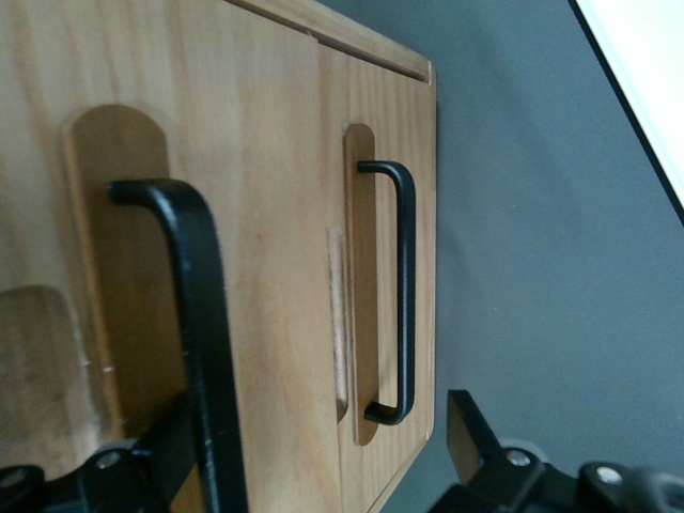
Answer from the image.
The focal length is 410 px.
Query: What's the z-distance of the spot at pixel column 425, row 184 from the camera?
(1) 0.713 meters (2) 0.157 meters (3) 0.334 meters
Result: 3
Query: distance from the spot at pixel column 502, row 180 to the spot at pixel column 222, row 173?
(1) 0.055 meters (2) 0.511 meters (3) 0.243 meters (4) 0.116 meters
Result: 3
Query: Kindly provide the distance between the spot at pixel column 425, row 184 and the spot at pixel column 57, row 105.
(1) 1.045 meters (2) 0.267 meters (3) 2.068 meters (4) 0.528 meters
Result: 2
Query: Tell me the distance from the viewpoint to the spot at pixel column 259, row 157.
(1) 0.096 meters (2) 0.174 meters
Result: 2
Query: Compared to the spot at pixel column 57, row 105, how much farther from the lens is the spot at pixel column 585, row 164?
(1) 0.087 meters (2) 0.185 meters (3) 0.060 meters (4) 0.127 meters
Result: 2
